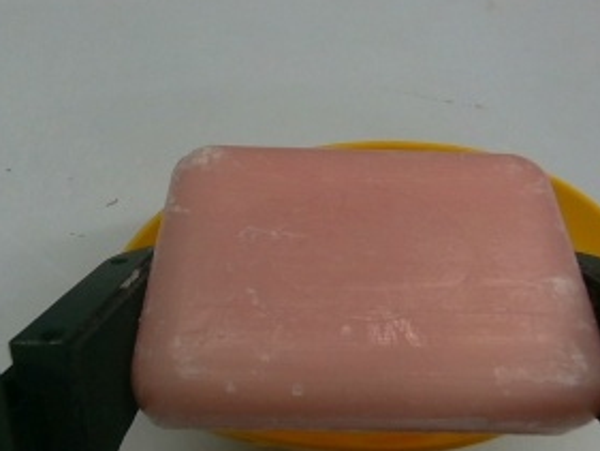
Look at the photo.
Before the grasp: does the pink soap bar fit within a 10 cm grip aperture? Return a boolean. True
What's the span of the pink soap bar along its longest direction, in cm? No need to be exact. 7 cm.
